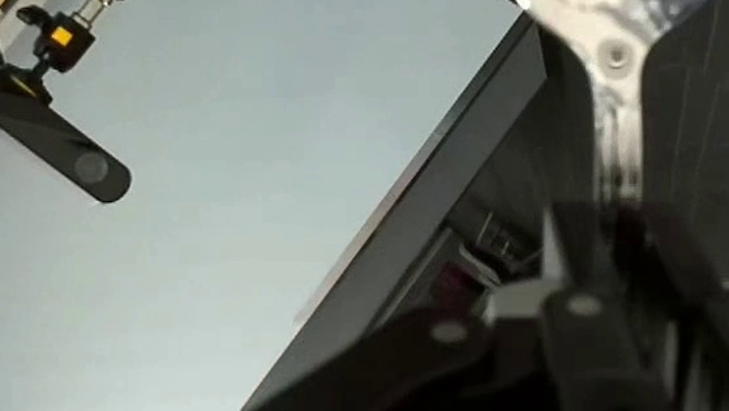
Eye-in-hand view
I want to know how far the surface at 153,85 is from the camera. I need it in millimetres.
It's roughly 3297 mm from the lens.

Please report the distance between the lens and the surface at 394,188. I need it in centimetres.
The camera is 304.2 cm from the surface at 394,188.

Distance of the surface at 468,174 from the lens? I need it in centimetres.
Around 335.4 cm.

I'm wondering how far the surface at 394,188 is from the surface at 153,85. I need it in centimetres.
Best guess: 92.0 cm.

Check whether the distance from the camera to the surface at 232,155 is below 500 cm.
Yes.

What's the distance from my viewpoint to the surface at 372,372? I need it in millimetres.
Close to 111 mm.

